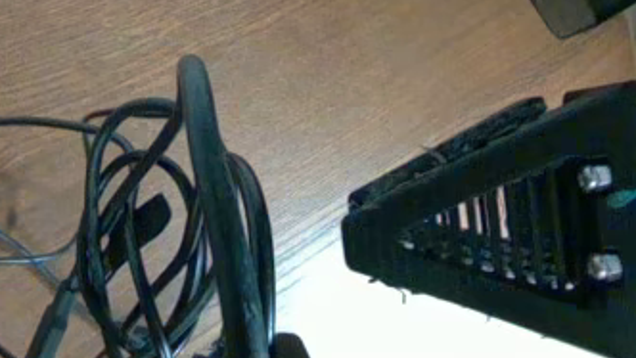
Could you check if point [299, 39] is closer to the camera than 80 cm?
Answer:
Yep
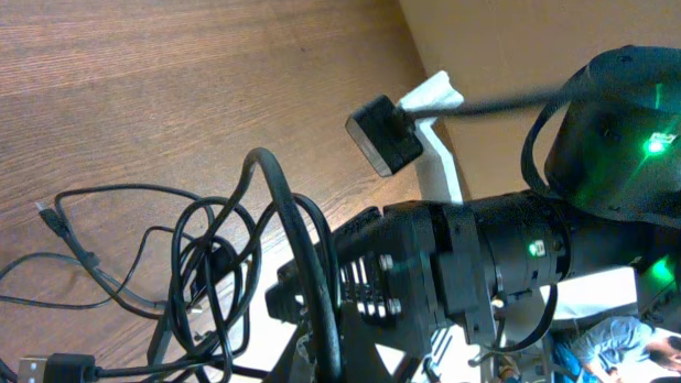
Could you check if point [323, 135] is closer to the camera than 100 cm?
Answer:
Yep
